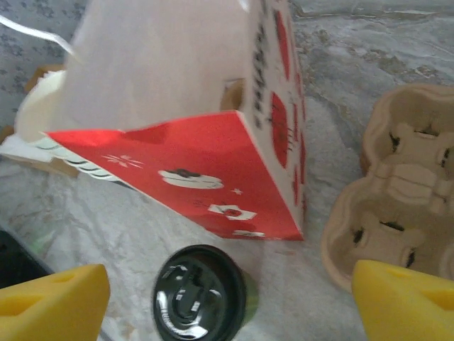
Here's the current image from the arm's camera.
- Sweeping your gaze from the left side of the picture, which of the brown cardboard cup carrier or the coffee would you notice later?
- the brown cardboard cup carrier
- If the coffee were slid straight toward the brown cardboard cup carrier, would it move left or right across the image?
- right
